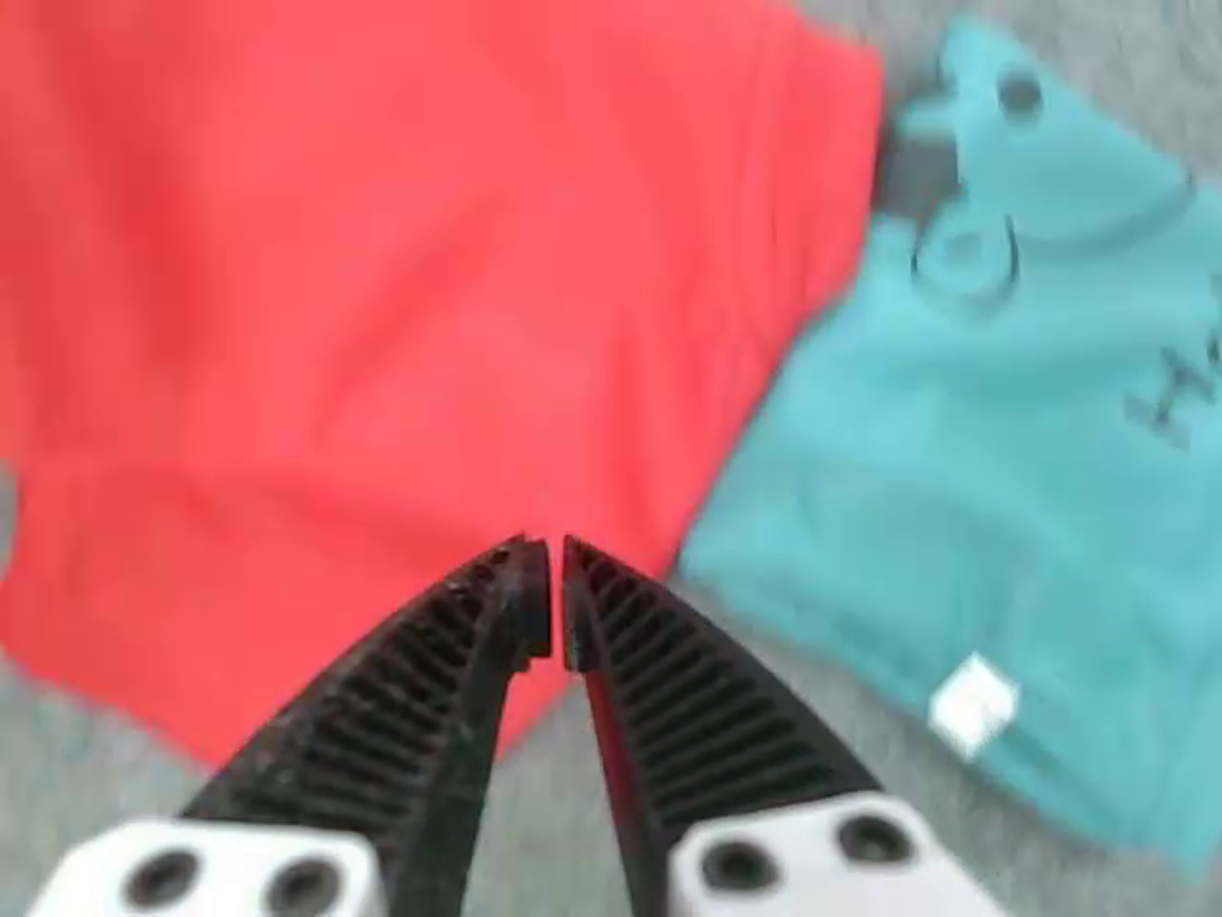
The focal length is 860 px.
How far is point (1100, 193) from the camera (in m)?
0.200
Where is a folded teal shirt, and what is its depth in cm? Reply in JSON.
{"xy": [993, 518], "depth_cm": 20.3}
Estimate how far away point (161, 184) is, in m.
0.183
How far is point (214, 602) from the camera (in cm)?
20.0
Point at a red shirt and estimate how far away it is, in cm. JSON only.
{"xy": [382, 289], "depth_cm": 19.3}
